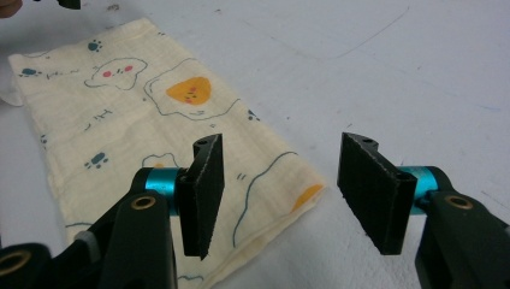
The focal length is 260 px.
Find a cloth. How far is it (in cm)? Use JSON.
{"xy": [124, 99], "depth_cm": 22.8}
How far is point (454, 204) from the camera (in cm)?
6.4
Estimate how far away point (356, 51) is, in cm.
23.6
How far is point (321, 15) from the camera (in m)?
0.28
